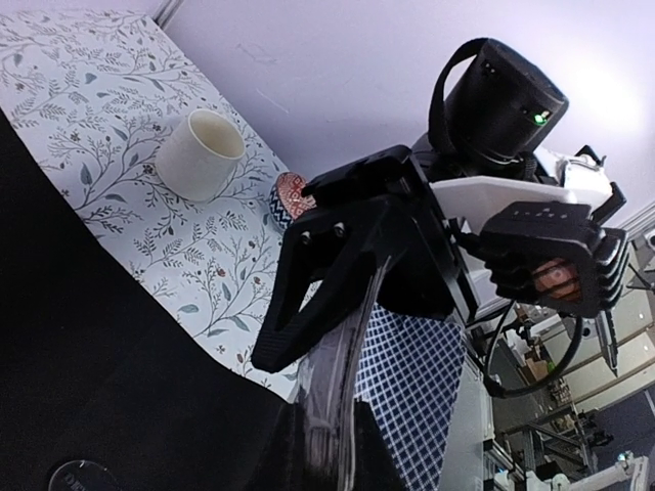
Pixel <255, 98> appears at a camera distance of 27.3 in.
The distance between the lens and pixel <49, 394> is 7.7 in.
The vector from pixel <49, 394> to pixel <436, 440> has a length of 10.8 in.
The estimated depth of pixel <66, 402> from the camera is 8.0 in.
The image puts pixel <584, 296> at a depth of 3.7 in.
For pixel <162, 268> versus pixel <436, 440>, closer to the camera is pixel <436, 440>.
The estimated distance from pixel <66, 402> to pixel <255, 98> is 25.9 in.
